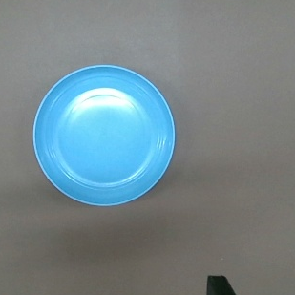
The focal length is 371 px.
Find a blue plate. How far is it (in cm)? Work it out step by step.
Location: (105, 135)
Endpoints: (33, 135), (175, 135)
Apparent span = 175 - 33 = 142 px
Real span ≈ 19.8 cm
Distance from the camera = focal length × real span / apparent span = 371 × 19.8 / 142 = 51.7 cm
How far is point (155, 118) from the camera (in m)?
0.530
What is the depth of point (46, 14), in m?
0.520
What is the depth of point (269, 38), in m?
0.534
